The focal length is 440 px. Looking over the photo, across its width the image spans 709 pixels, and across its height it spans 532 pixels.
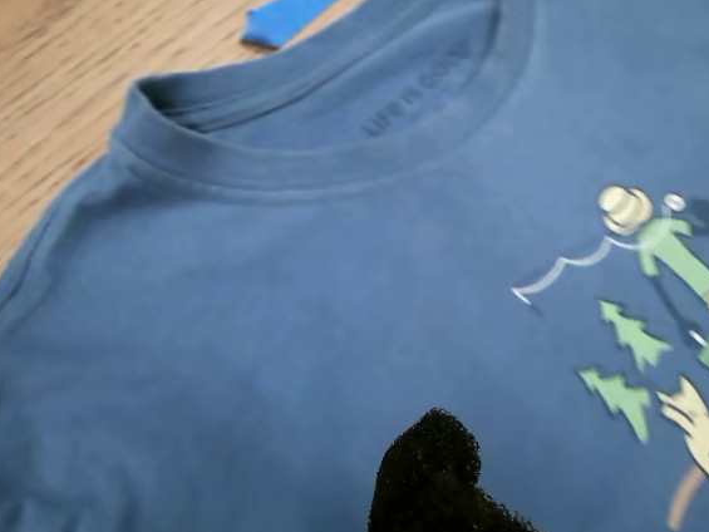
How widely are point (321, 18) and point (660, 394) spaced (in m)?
0.203

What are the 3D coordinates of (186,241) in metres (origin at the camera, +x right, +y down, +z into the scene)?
(-0.059, -0.009, 0.158)

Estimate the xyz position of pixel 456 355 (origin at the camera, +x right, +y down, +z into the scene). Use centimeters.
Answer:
(3.6, 3.2, 15.3)

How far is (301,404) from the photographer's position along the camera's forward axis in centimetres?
14.4

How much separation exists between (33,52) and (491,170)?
18.8 cm

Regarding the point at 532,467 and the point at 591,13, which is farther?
the point at 591,13

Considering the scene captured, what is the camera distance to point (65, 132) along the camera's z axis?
17.1 cm

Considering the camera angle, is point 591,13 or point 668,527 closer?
point 668,527

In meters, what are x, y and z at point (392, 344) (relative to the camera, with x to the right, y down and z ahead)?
(0.013, 0.028, 0.153)

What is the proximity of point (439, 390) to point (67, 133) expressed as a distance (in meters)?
0.167

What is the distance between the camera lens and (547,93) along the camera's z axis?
0.614 ft

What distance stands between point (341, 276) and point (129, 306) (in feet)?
0.236

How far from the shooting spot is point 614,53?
0.643 feet

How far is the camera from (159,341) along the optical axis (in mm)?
147

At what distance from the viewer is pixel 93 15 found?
186mm

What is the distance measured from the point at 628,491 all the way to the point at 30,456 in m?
0.194

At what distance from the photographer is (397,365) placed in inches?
5.92

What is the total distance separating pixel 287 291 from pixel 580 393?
111mm

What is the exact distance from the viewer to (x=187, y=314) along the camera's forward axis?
0.494 feet

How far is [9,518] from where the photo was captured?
129 millimetres
